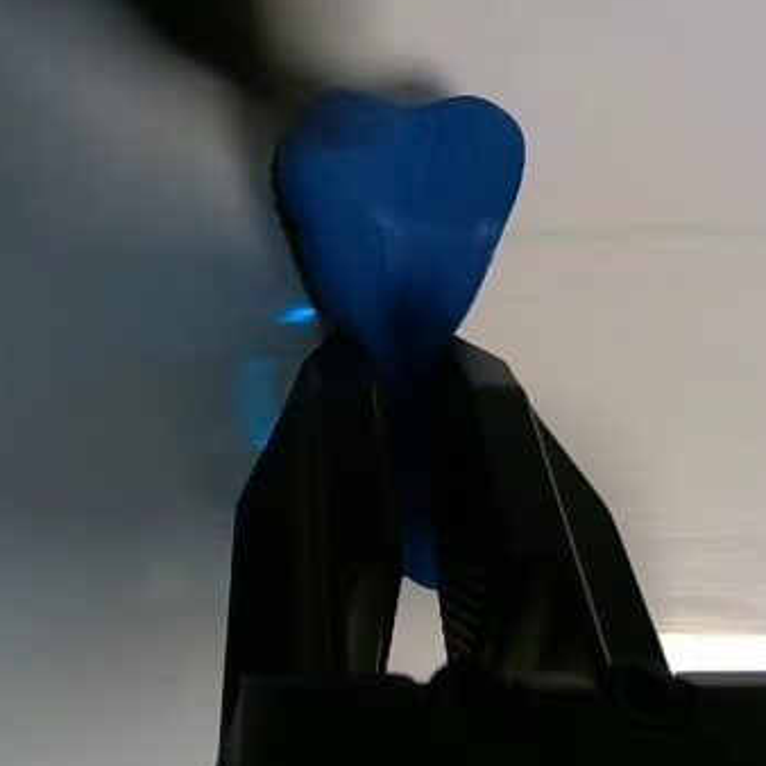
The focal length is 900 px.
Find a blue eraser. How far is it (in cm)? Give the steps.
Position in the image: (399, 207)
Edges: (274, 180), (483, 273)
Apparent span = sqrt((483 - 274)**2 + (273 - 180)**2) = 229 px
Actual span ~ 3.4 cm
Depth = focal length * actual span / apparent span = 900 * 3.4 / 229 = 13.4 cm
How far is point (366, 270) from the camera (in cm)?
12.9
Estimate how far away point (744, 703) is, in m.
0.067
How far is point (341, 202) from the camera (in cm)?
12.9
